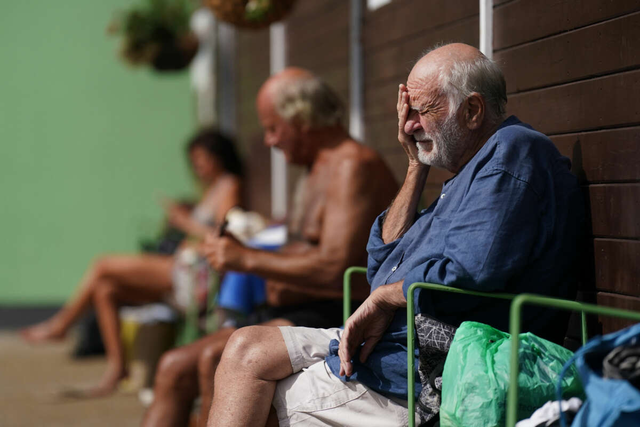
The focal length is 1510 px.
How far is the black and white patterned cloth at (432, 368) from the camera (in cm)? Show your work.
Edges: (423, 315), (423, 424)
Real size ≈ 25.4 cm
Size in pixels = 424 - 315 = 109 px
Depth = focal length * real size / size in pixels = 1510 * 25.4 / 109 = 351.9 cm
